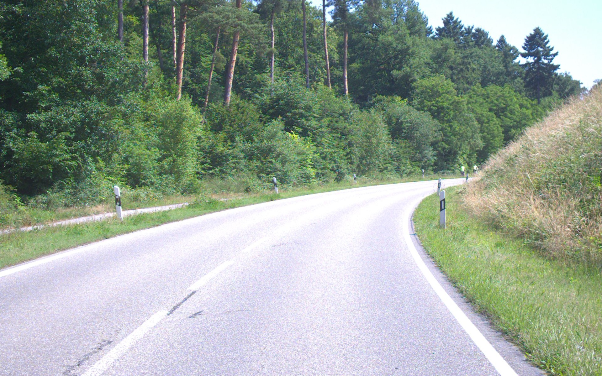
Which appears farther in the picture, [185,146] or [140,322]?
[185,146]

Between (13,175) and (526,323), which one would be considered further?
(13,175)

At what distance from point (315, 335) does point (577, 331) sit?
2280mm

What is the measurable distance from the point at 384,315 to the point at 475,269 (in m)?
3.40

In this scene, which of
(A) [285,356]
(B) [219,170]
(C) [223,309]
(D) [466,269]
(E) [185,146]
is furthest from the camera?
(B) [219,170]

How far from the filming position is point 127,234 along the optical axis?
22695 millimetres

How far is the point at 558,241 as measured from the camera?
57.4 ft

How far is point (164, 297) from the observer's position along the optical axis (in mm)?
12346

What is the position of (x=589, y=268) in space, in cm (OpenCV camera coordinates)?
(394, 113, 1457)

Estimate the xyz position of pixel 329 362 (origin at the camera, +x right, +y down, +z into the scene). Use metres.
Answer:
(0.24, 1.38, 8.34)

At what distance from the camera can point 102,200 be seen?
43366 millimetres

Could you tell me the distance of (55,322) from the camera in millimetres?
10146

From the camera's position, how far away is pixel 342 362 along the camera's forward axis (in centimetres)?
842

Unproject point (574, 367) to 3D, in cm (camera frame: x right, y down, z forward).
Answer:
(199, 132, 778)

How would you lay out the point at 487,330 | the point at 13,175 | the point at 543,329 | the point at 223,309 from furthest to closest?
the point at 13,175 → the point at 223,309 → the point at 487,330 → the point at 543,329

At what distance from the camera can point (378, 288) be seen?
530 inches

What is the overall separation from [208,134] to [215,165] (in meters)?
5.81

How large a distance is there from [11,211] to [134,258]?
1943 centimetres

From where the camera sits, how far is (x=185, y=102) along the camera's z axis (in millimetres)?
61363

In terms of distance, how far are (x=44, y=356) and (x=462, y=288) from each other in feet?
21.6

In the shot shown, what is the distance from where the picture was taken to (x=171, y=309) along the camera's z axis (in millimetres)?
11199

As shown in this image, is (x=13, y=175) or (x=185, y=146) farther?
(x=185, y=146)

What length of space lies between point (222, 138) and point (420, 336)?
67276 millimetres
